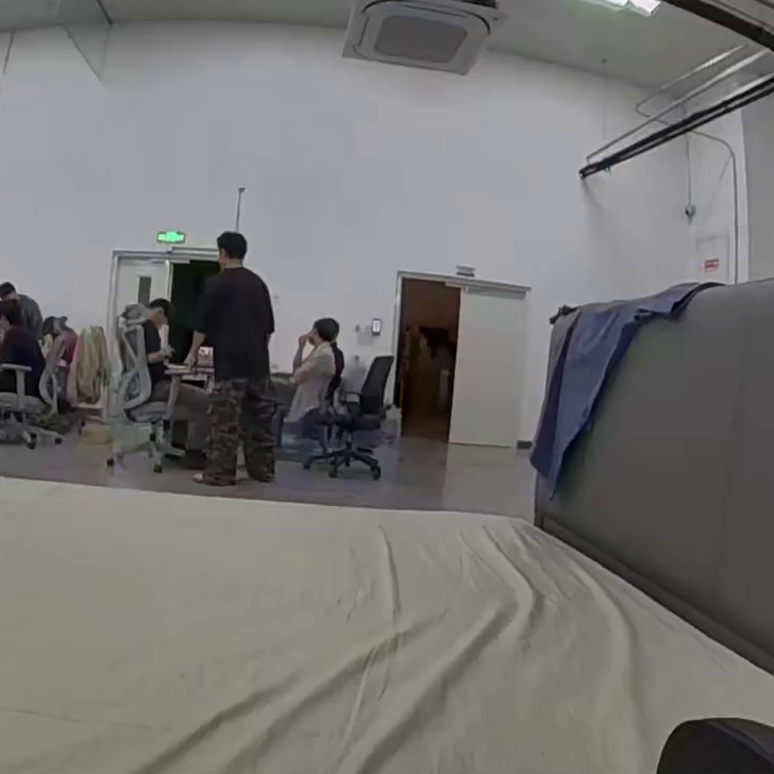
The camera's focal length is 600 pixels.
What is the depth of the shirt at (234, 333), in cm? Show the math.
Actual size ≈ 75.2 cm
Opposite edges: (233, 380), (236, 266)
Size in the image = √((236 − 233)² + (380 − 266)²) = 114 px
Depth = focal length × actual size / size in the image = 600 × 75.2 / 114 = 395.8 cm
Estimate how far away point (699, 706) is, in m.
0.53
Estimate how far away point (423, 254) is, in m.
7.23
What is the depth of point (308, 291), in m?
7.24
